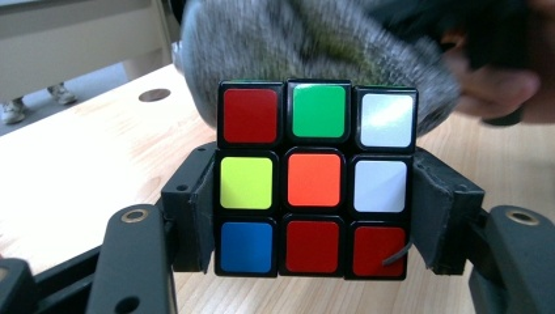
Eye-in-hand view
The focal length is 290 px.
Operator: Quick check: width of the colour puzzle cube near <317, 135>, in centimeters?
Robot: 5.9 centimeters
